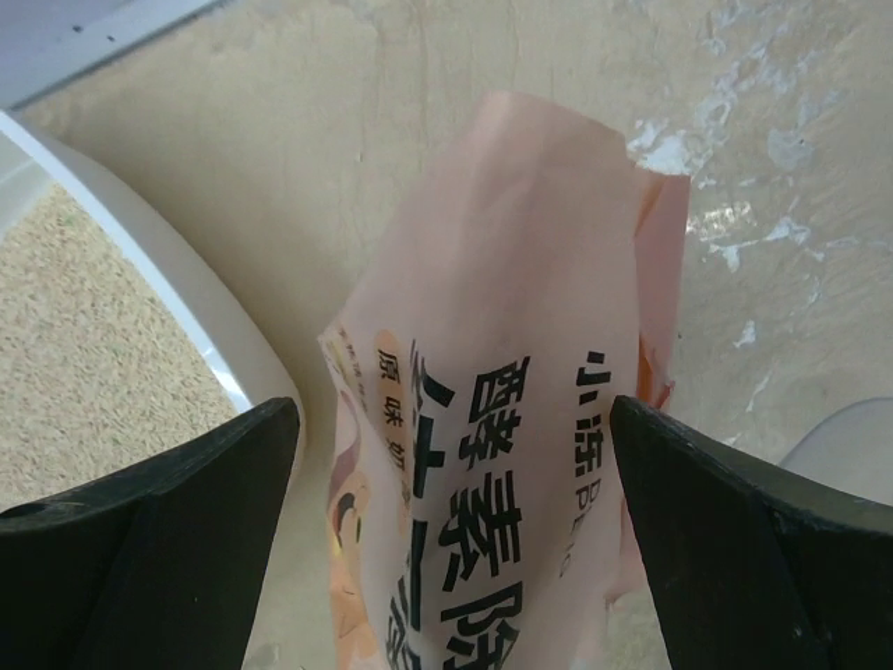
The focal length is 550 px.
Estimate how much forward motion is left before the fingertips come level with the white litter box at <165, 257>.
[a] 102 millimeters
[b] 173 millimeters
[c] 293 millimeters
[a]
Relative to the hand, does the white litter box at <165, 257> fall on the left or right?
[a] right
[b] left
[b]
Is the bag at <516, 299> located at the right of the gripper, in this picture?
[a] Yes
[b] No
[a]
